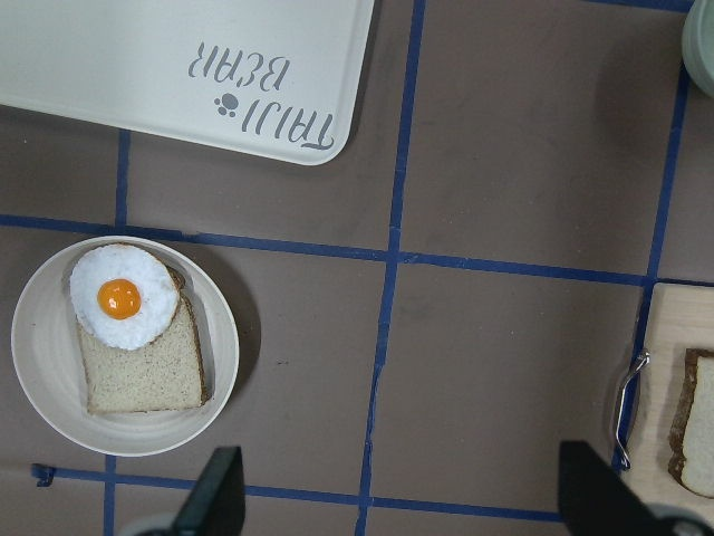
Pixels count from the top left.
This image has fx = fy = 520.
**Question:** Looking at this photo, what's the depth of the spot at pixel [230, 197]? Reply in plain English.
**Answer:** The distance between the lens and the spot at pixel [230, 197] is 0.464 m.

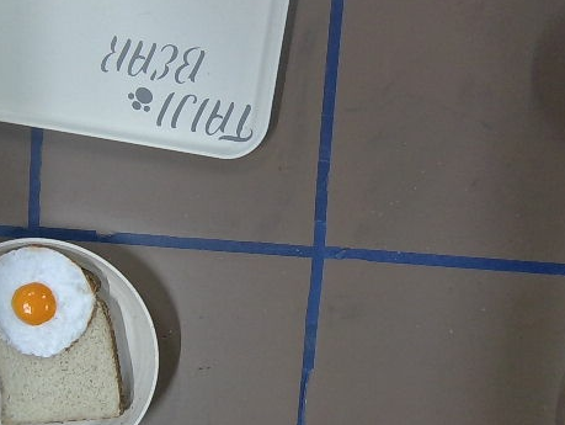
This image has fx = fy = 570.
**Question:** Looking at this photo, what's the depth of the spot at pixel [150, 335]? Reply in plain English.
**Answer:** The distance between the lens and the spot at pixel [150, 335] is 0.469 m.

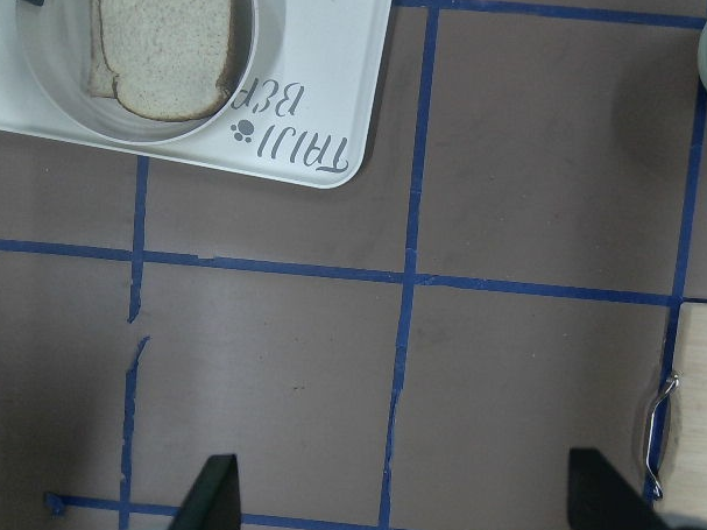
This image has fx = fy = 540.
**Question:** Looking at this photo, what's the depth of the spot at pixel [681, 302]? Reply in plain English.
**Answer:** The distance between the lens and the spot at pixel [681, 302] is 0.474 m.

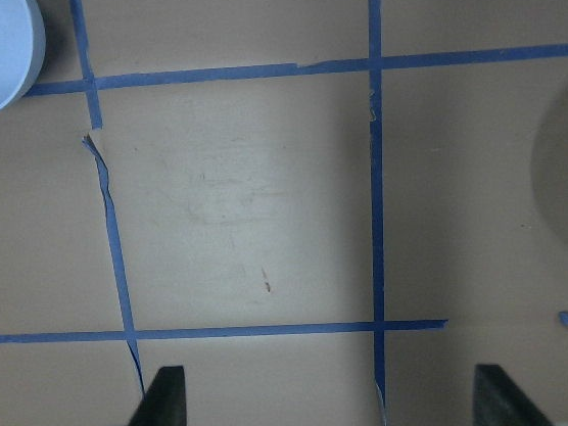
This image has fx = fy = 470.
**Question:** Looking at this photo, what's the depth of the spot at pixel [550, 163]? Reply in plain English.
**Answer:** The distance between the lens and the spot at pixel [550, 163] is 0.402 m.

